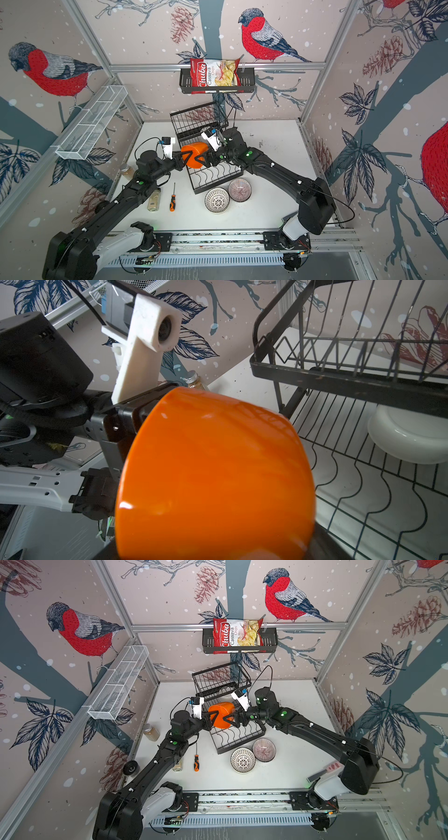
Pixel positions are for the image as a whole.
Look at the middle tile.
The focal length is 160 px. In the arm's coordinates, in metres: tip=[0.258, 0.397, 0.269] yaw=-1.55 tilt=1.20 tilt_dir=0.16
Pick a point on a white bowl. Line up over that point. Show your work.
White bowl: at (407, 440)
Where the gripper would land: (221, 507)
Error right in the image ≈ 0.230 m
Error up in the image ≈ 0.102 m
Image right, in the arm's axes = (cos(yaw), sin(yaw)) = (cos(-1.55), sin(-1.55)) = (0.021, -1.000)
Image up, in the arm's axes = (-sin(yaw), cos(yaw)) = (1.000, 0.021)
Move = error right × image right + error up × image up = 0.230 × (0.021, -1.000) + 0.102 × (1.000, 0.021) = (0.107, -0.228) m
Goal = tip + move = (0.258, 0.397) + (0.107, -0.228) = (0.365, 0.169) m
Distance to move = √(0.107² + (-0.228)²) = 0.252 m
Lined up before the move (within 0.02 m)? 0.252 ≥ 0.02, so no
